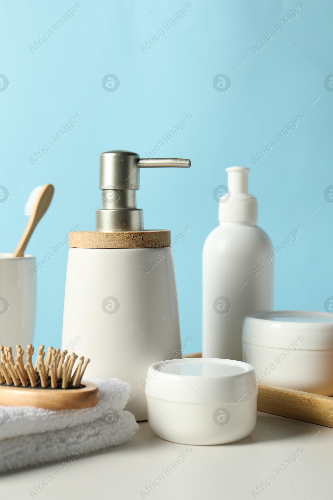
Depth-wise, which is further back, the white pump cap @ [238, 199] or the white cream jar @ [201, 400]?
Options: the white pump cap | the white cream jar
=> the white pump cap
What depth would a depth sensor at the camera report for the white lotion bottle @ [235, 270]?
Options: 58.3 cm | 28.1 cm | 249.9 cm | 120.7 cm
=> 58.3 cm
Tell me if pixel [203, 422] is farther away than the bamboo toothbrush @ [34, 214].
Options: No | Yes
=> No
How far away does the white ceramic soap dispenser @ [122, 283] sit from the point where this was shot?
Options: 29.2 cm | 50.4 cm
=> 50.4 cm
